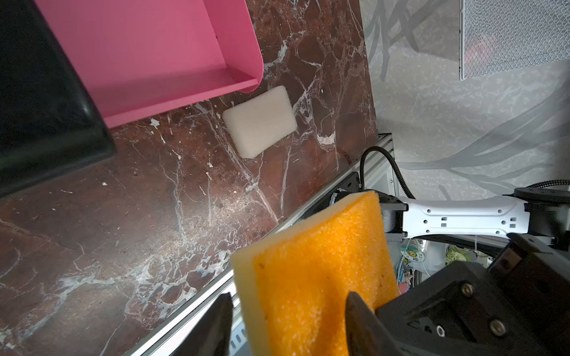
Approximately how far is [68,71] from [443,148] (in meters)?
0.713

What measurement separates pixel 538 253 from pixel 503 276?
22 millimetres

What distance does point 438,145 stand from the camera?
1.917ft

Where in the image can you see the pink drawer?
[148,50]

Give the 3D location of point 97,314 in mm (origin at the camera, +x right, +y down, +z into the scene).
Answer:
(-207, 142, 238)

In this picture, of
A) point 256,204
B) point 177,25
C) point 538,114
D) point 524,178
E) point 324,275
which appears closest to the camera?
point 324,275

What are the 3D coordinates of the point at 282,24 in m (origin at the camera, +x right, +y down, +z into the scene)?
(-0.004, -0.246, 0.372)

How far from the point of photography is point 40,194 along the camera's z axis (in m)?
0.205

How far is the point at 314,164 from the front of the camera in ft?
1.474

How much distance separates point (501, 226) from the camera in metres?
0.345

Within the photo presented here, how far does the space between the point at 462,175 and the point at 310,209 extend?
450 mm

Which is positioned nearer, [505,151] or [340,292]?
[340,292]

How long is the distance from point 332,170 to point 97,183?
0.403 m

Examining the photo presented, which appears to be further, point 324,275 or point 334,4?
point 334,4

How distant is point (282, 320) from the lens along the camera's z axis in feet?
0.225

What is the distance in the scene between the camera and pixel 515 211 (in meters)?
0.339

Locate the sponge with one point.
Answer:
[314,272]

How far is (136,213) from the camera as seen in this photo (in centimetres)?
25.5

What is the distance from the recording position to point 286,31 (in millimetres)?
378
